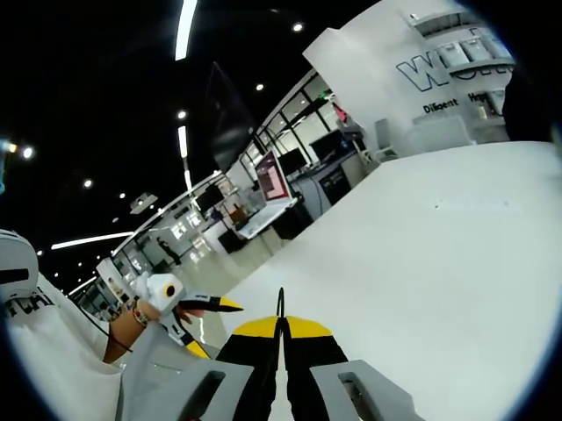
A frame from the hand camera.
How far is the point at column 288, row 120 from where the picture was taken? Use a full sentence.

Relative to the camera, the point at column 288, row 120 sits at a depth of 3.837 m.

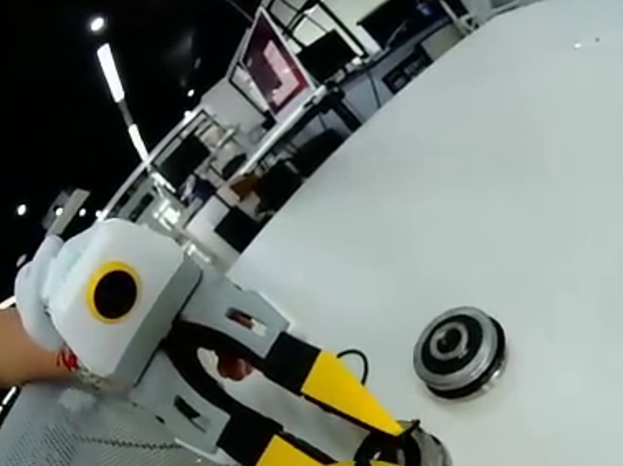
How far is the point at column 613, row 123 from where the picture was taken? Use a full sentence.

Relative to the camera, the point at column 613, row 123 sits at a depth of 0.178 m.

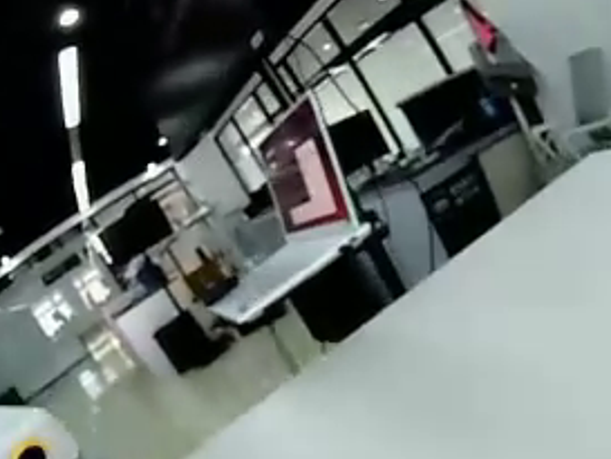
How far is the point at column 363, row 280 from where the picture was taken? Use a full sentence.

Relative to the camera, the point at column 363, row 280 sits at a depth of 2.289 m.

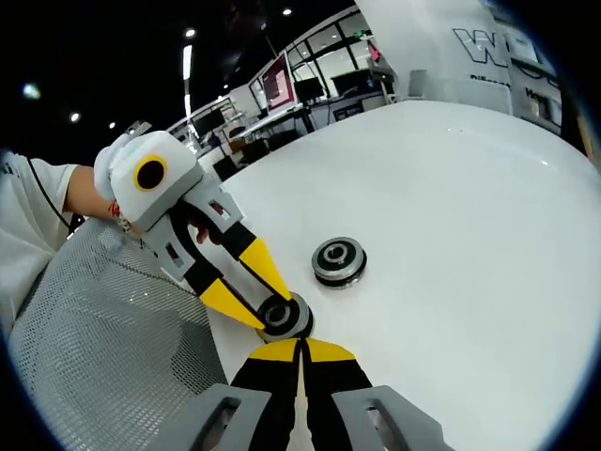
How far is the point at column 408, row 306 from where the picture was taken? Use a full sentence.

Relative to the camera, the point at column 408, row 306 sits at a depth of 0.119 m.

